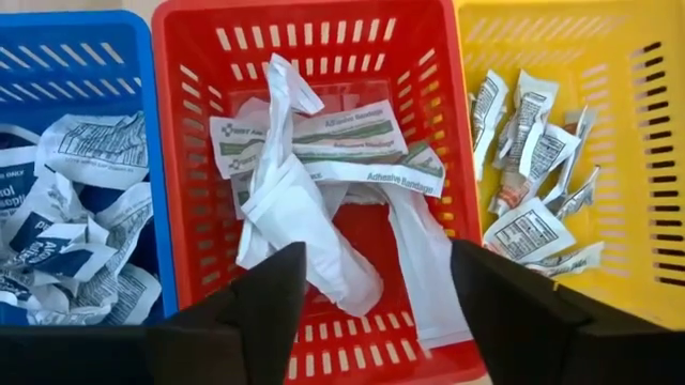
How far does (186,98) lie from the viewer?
0.445 ft

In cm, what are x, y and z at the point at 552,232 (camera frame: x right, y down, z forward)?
(10.9, 1.9, 17.9)

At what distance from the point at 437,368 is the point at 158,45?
6.25 inches

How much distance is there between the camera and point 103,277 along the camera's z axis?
6.07 inches

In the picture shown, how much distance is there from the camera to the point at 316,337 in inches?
6.34

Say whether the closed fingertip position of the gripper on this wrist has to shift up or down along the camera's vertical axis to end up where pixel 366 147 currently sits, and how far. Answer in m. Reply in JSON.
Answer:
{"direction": "up", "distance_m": 0.041}

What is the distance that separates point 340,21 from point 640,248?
0.603 ft

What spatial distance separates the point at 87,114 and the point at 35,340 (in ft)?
0.569

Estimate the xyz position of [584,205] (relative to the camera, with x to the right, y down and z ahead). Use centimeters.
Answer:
(13.5, 0.6, 19.2)

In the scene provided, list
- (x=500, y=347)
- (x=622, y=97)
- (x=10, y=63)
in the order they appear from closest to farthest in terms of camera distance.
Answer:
(x=500, y=347)
(x=10, y=63)
(x=622, y=97)

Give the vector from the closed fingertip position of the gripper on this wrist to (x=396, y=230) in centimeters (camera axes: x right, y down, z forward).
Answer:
(1.3, -0.3, 4.6)

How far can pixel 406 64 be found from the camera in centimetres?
16.5

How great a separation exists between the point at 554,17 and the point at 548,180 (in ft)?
0.270

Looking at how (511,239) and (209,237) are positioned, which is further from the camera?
(511,239)

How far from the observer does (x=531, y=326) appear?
0.067 metres

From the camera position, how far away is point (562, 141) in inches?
7.30

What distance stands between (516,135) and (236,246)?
15.5cm

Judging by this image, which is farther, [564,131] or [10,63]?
[564,131]

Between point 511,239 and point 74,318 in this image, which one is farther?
point 511,239

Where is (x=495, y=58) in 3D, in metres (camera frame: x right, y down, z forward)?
(0.078, -0.071, 0.178)

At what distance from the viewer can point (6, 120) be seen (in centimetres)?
16.2

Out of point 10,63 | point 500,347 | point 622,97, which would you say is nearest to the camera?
point 500,347

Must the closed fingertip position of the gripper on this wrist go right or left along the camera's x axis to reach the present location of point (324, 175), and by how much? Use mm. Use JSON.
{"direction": "left", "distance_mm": 18}

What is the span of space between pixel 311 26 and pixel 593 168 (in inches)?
6.59

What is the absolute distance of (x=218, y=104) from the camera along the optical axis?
16.8 cm

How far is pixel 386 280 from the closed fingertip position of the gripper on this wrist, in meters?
0.080

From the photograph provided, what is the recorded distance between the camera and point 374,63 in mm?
171
